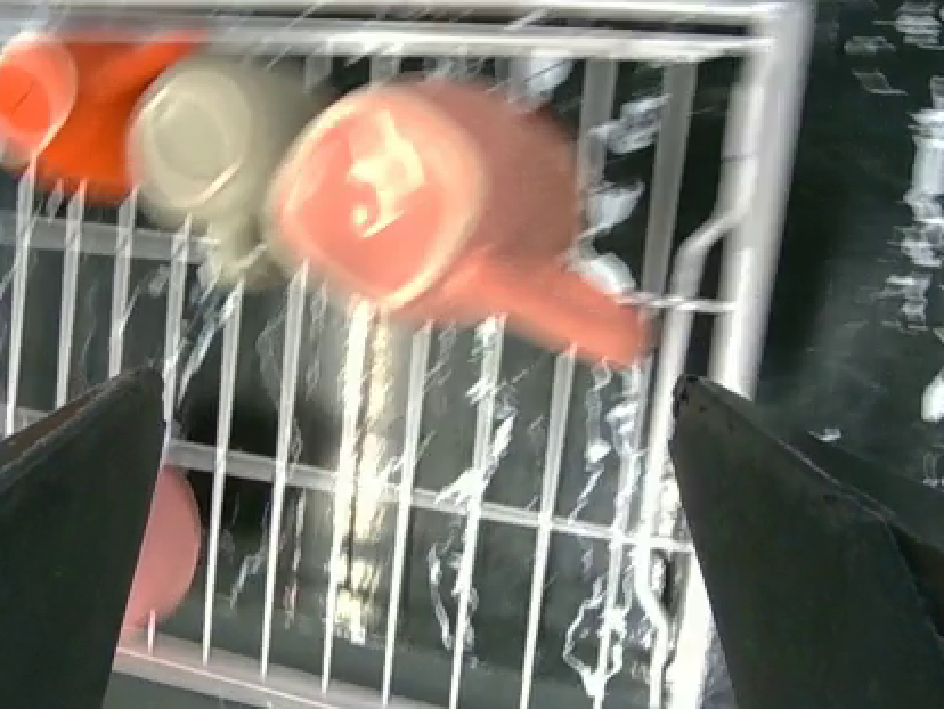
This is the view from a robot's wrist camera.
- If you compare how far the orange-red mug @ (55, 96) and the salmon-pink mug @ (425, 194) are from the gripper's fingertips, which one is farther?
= orange-red mug
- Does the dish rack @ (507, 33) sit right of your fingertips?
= yes
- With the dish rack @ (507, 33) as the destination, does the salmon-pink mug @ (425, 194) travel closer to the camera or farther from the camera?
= farther
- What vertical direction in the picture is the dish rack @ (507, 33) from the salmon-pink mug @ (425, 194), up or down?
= up
